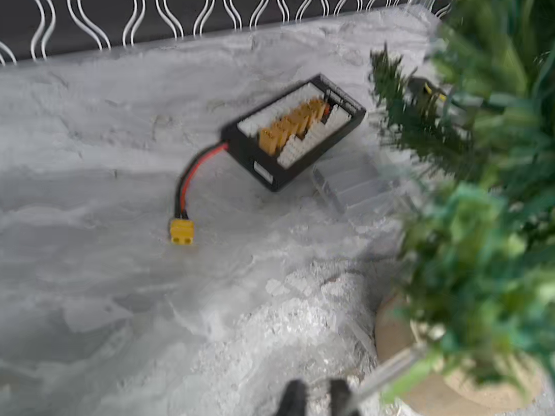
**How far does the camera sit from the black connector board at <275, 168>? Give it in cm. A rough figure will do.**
Its depth is about 29 centimeters.

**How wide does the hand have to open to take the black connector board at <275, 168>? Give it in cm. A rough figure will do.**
The black connector board at <275, 168>: about 7 centimeters.

